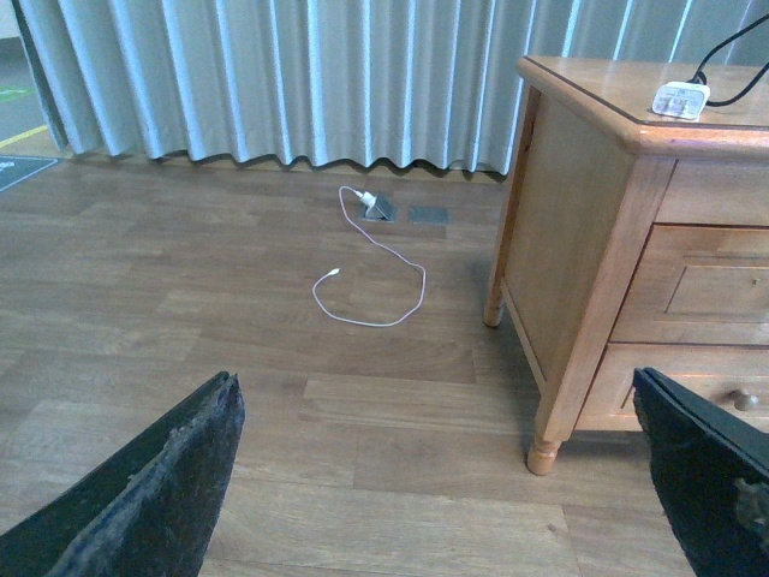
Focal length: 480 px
1. Would a move to the left bring the gripper in line with the small white rectangular charger block seen at (681, 101)?
no
2. Question for the scene: gripper goes 30 inches ahead in its facing direction — is the small white rectangular charger block seen at (681, 101) still beyond it?
no
